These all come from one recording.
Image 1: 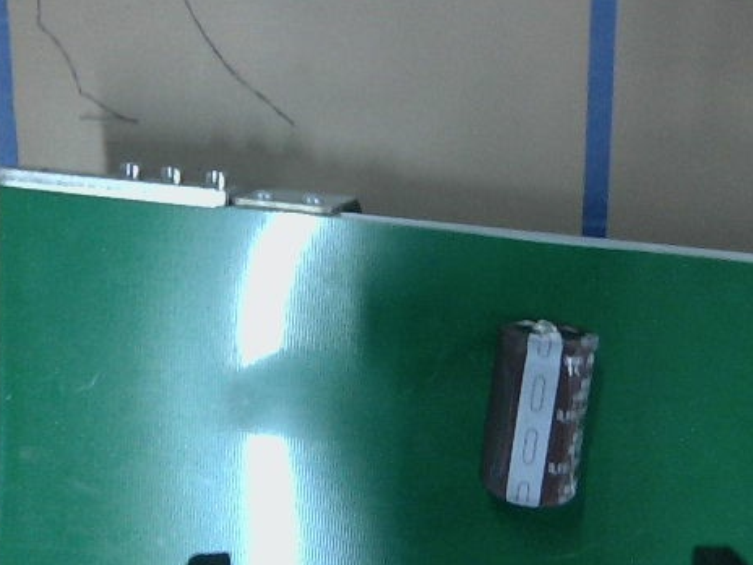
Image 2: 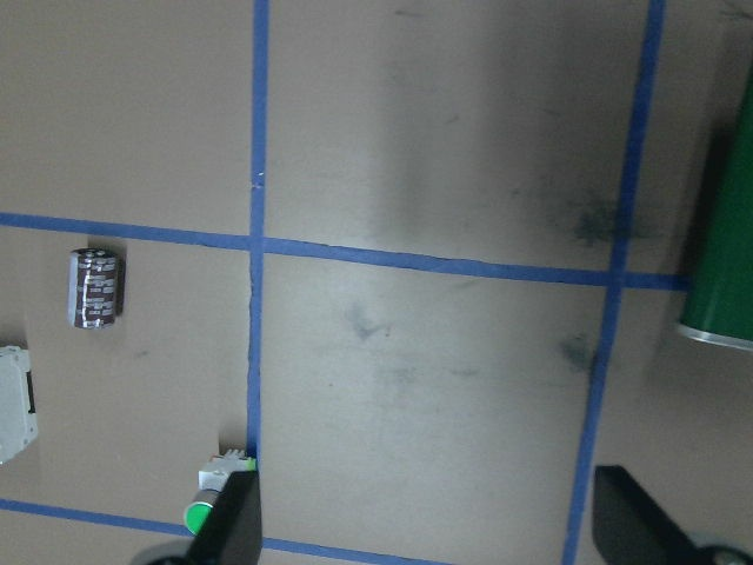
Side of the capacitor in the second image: left.
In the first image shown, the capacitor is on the right.
